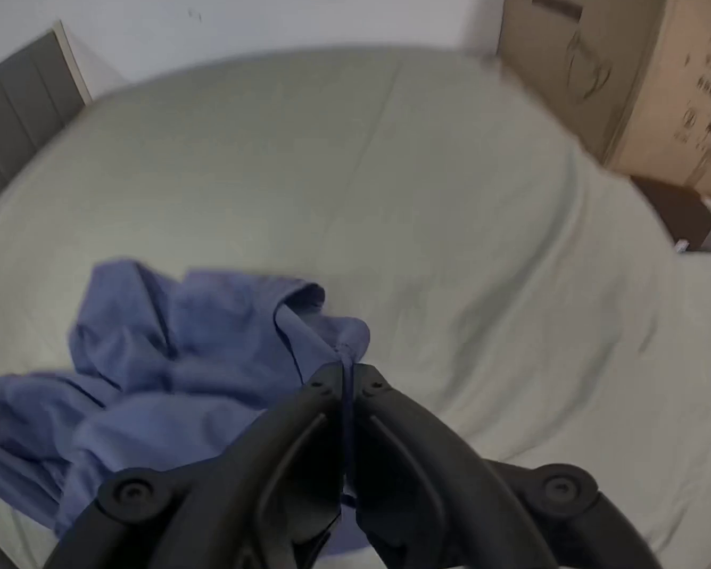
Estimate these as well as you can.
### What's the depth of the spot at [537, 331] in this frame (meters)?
The camera is 0.230 m from the spot at [537, 331].

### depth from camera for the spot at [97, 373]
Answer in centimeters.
The spot at [97, 373] sits about 20.0 cm away.

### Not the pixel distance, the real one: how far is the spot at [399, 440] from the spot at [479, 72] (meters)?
I'd say 0.759 m.

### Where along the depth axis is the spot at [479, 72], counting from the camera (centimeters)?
Approximately 54.6 cm.

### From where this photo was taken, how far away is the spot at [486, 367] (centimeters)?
Roughly 21.9 cm.

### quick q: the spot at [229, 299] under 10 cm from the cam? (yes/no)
No.

